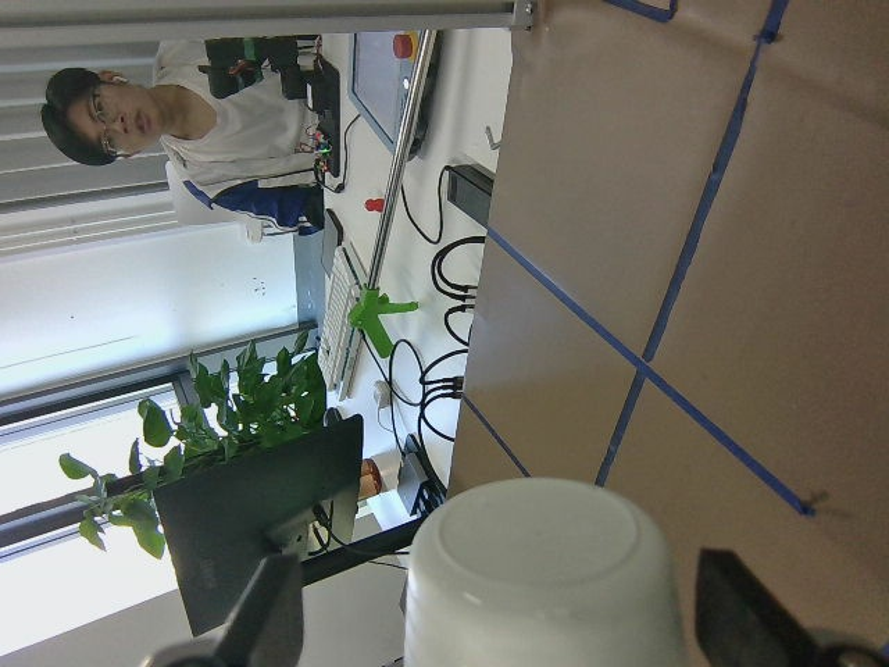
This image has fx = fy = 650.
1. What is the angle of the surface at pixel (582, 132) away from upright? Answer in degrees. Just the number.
90
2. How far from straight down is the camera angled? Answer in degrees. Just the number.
64
